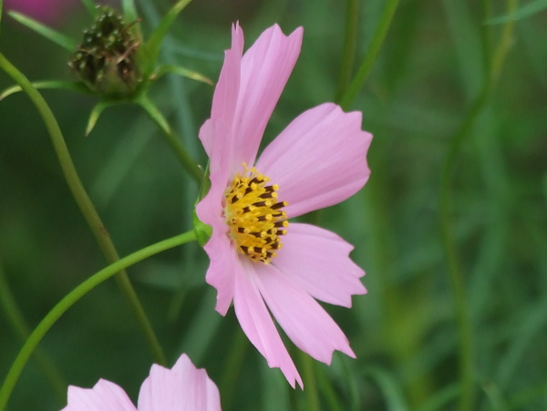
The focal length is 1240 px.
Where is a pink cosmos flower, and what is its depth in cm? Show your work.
Location: (276, 200)
Endpoints: (263, 33), (301, 385)
Size in pixels = √((301 - 263)² + (385 - 33)²) = 354 px
Actual size ≈ 6.6 cm
Distance = focal length × actual size / size in pixels = 1240 × 6.6 / 354 = 23.1 cm
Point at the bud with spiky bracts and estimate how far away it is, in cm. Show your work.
Location: (108, 56)
Endpoints: (106, 6), (111, 97)
Size in pixels = √((111 - 106)² + (97 - 6)²) = 91 px
Actual size ≈ 1.6 cm
Distance = focal length × actual size / size in pixels = 1240 × 1.6 / 91 = 21.8 cm
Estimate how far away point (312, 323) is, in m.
0.217
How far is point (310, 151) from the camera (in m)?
0.236
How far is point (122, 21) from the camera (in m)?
0.221
